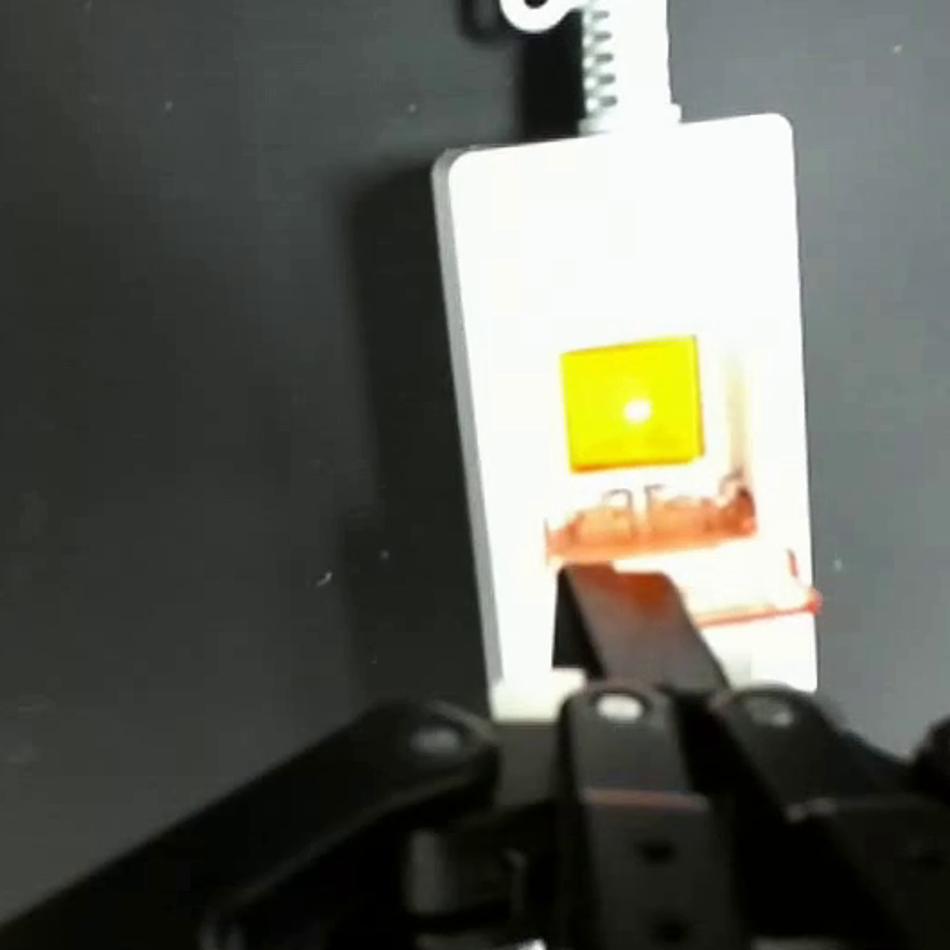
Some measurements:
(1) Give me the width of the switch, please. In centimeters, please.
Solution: Best guess: 2.0 centimeters.
